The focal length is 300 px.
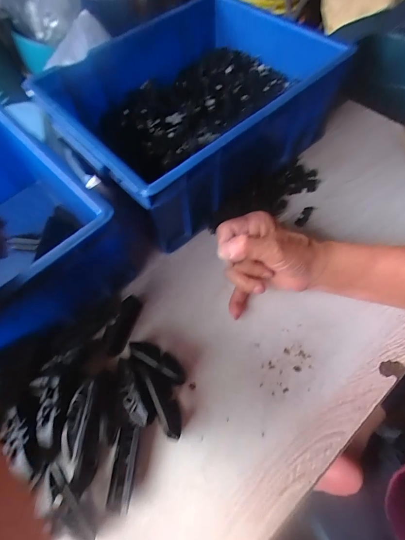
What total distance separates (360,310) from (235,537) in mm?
258

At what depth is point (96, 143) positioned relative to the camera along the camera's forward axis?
31.4 cm

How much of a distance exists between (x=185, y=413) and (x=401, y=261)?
26.7 centimetres

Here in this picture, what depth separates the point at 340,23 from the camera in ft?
4.005

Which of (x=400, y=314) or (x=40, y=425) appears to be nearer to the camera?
(x=40, y=425)

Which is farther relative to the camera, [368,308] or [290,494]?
[368,308]

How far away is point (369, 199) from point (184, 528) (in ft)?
1.449

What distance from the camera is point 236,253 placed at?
294mm

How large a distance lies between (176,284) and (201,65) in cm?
38.3

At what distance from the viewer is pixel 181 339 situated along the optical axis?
34.1cm

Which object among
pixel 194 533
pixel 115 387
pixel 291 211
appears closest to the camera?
pixel 194 533

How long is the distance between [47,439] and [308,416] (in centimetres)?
24.8

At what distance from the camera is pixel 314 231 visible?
15.67 inches

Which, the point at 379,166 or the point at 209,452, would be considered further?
the point at 379,166

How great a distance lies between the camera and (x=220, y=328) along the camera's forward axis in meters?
0.348

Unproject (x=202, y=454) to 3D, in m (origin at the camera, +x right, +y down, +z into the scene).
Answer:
(0.000, 0.178, 0.290)

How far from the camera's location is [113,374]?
32.8cm

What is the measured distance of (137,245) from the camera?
0.370 meters

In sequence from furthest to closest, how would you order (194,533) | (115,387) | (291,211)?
1. (291,211)
2. (115,387)
3. (194,533)

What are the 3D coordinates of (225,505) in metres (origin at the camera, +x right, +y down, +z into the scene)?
(0.021, 0.214, 0.273)

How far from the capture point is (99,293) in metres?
0.344

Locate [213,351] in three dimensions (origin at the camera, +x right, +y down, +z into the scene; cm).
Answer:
(1.2, 9.0, 33.4)

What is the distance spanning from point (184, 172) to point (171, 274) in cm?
14.0
